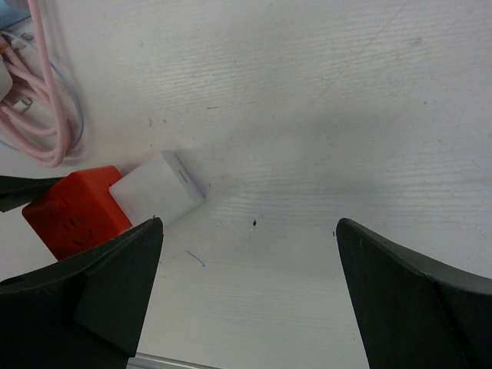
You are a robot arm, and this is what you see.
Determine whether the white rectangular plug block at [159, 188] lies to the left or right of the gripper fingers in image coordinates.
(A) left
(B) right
A
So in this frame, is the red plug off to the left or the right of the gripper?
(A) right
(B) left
B
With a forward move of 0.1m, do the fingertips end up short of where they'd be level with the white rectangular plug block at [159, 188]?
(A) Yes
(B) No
B
